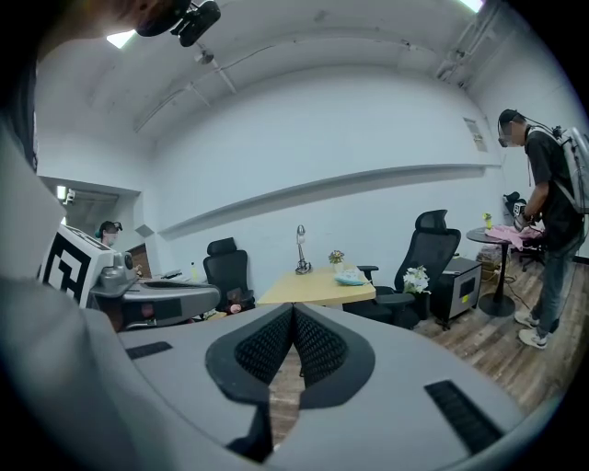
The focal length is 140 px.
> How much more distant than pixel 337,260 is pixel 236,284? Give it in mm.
I'd say 390 mm.
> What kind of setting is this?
An office-like room
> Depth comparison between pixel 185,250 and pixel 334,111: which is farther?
Pixel 185,250, I'd say.
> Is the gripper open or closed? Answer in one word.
Closed
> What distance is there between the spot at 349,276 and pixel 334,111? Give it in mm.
That's roughly 1612 mm.
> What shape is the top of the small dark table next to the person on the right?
Round
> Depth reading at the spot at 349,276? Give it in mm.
Roughly 721 mm from the viewpoint.
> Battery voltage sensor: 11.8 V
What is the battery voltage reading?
11.8 V
